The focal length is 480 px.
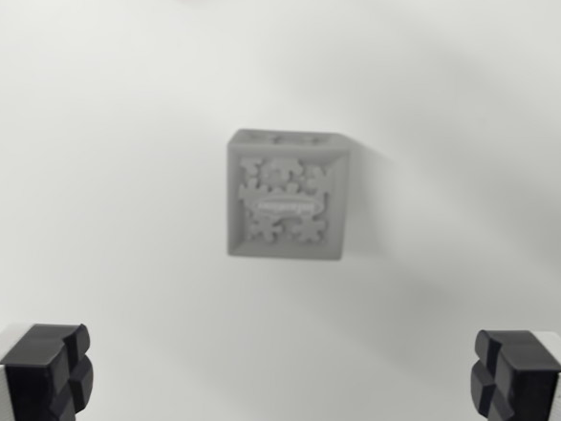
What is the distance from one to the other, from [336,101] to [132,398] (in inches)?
8.65

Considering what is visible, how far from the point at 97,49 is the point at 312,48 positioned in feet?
0.36

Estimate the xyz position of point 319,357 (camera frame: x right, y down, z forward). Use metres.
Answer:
(0.024, 0.090, 0.291)

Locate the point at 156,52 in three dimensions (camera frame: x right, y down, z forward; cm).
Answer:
(-6.4, -8.1, 24.7)

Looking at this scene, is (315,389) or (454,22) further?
(315,389)

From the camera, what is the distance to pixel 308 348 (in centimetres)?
29.0

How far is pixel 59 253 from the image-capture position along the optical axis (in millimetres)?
277

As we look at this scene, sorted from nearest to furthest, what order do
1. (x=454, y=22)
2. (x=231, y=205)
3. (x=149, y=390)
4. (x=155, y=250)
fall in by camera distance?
(x=231, y=205)
(x=454, y=22)
(x=155, y=250)
(x=149, y=390)

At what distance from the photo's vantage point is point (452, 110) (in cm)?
25.2

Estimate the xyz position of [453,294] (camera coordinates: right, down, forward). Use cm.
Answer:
(10.2, 4.9, 27.9)

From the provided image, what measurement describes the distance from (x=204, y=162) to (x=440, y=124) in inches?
5.08

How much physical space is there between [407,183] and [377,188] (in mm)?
16

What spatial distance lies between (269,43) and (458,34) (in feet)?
0.32

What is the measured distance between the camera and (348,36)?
0.797 ft

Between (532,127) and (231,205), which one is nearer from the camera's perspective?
(231,205)

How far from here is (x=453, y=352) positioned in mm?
289

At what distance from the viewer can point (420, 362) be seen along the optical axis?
0.29 m

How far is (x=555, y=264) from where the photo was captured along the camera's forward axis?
27.3 cm

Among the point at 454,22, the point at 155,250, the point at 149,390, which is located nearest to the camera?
the point at 454,22

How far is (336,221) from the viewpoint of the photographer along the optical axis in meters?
0.22

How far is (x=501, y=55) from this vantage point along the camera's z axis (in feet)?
0.80

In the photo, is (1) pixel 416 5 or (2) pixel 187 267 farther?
(2) pixel 187 267

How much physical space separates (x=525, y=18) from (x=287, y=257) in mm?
170
